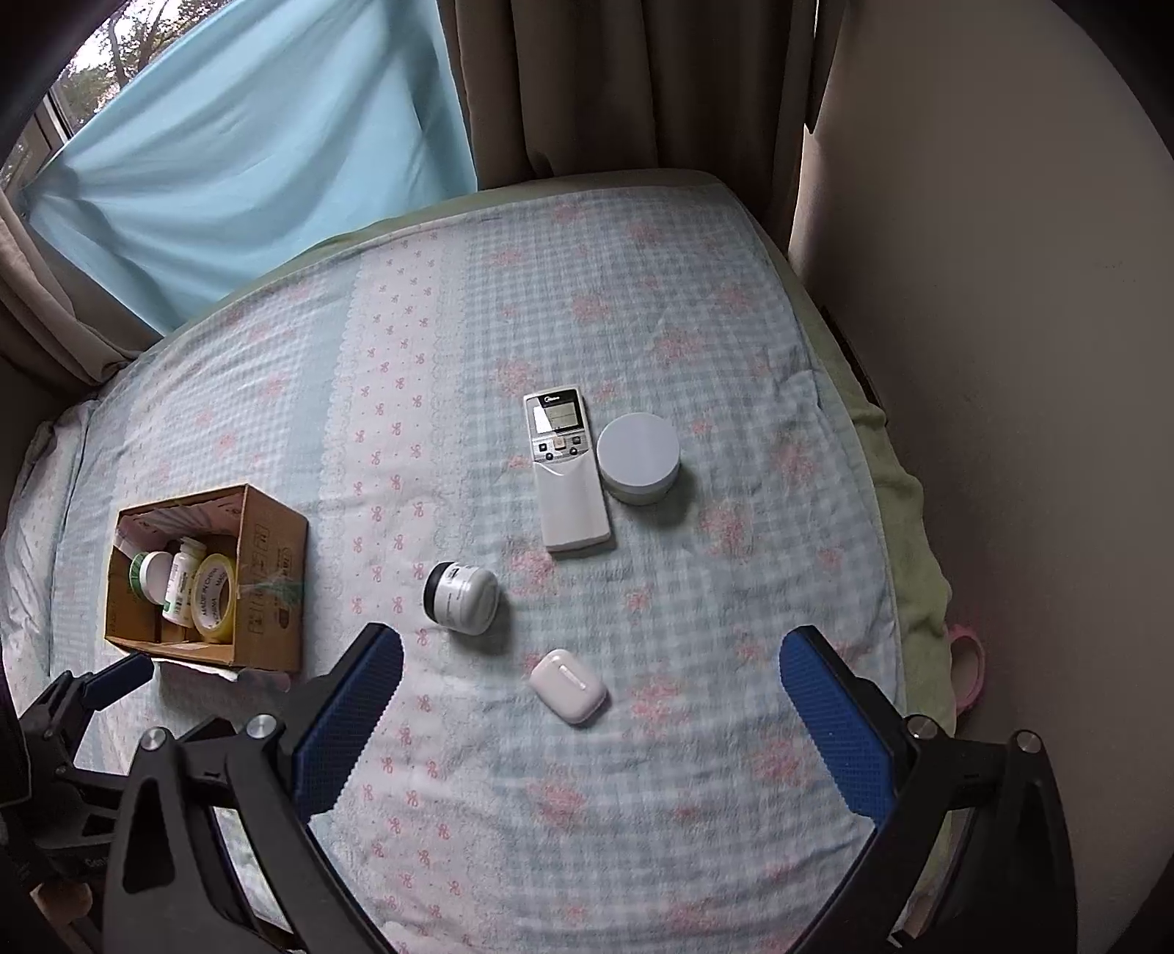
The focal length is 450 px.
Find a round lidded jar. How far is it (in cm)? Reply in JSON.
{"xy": [638, 456], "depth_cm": 36.1}
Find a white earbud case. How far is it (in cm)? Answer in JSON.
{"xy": [569, 686], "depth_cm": 32.6}
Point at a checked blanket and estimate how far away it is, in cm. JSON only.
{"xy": [660, 807], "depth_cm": 28.6}
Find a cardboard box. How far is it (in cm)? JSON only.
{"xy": [274, 557], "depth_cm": 35.4}
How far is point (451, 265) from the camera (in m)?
0.528
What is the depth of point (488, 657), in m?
0.355
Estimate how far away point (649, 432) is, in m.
0.368
